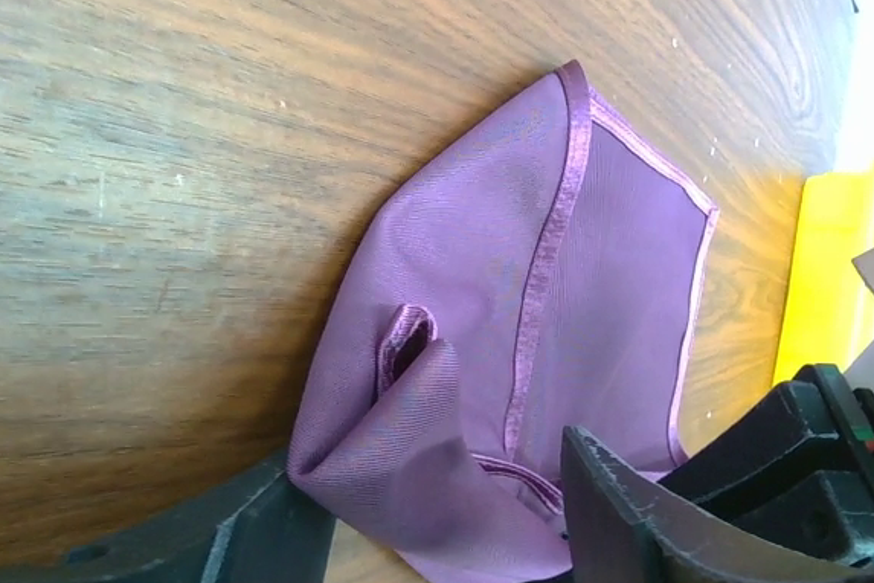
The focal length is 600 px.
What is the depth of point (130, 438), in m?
0.11
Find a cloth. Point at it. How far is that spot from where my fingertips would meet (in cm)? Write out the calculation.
Where the fingertips would meet: at (449, 440), depth ≈ 14.8 cm
Cloth: at (519, 298), depth ≈ 19.9 cm
Ahead = object depth - fingertip depth = 19.9 - 14.8 = 5.1 cm
Right of the fingertips ≈ 2.0 cm
Down from the fingertips ≈ -3.9 cm
Total distance = √(ahead² + right² + down²) = √(5.1² + 2.0² + (-3.9)²) = 6.7 cm
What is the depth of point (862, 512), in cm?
14.8
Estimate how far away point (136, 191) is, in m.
0.11
